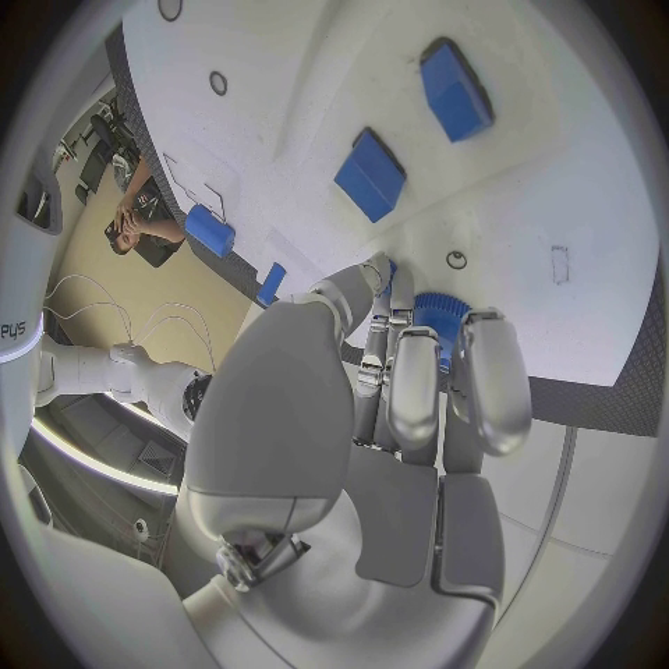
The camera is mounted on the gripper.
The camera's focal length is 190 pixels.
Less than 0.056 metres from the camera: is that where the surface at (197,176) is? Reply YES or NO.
NO.
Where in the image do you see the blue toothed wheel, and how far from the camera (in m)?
(438,318), 0.12 metres
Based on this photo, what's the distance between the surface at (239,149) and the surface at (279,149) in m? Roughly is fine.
0.04 metres.
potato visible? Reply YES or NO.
NO.
